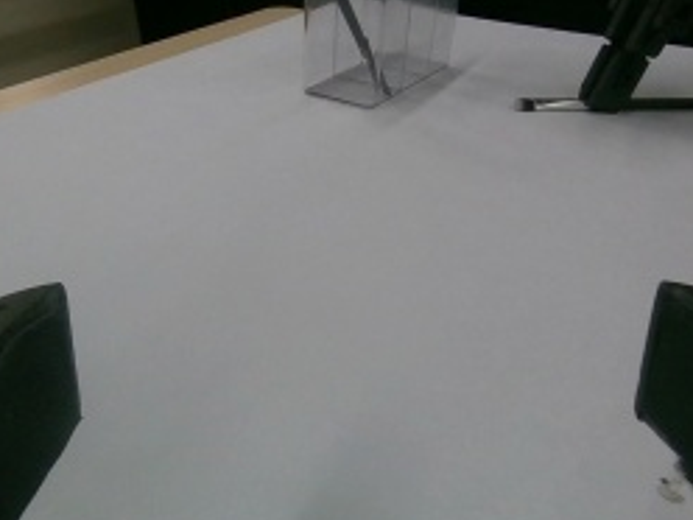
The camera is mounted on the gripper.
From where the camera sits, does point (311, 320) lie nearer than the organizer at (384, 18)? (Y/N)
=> Y
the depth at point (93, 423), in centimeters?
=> 18.4 cm
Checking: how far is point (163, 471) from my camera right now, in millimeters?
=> 171 mm
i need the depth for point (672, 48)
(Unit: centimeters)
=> 55.8 cm
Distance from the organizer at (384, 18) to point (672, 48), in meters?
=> 0.312 m
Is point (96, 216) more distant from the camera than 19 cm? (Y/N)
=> Y
